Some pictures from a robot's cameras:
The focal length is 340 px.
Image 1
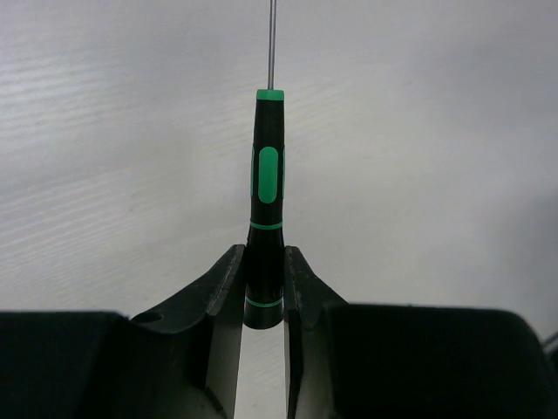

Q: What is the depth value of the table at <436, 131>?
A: 26.2cm
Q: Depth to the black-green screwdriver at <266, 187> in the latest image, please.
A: 12.6cm
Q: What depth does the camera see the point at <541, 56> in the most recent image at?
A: 29.6cm
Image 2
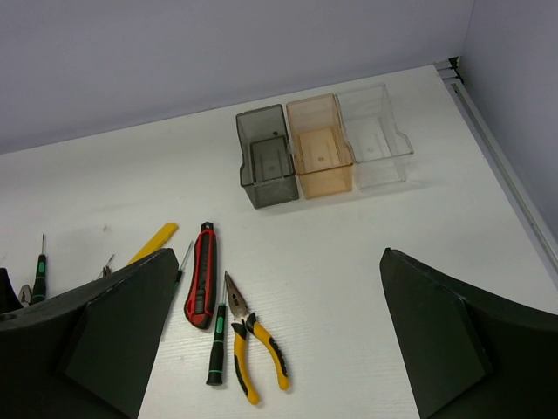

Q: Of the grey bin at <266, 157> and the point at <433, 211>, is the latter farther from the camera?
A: nope
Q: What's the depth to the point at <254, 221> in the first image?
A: 13.3cm
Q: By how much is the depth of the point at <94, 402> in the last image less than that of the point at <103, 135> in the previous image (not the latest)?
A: 9.2cm
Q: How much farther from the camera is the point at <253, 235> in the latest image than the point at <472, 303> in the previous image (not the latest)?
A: 20.4cm
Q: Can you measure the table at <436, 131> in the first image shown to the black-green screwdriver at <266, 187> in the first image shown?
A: 19.5cm
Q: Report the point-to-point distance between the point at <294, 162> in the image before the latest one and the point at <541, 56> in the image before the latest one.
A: 25.7cm
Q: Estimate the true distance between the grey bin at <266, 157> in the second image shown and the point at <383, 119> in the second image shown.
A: 20.4cm
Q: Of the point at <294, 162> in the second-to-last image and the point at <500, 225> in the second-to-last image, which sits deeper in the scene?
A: the point at <500, 225> in the second-to-last image
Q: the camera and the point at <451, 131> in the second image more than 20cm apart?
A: yep
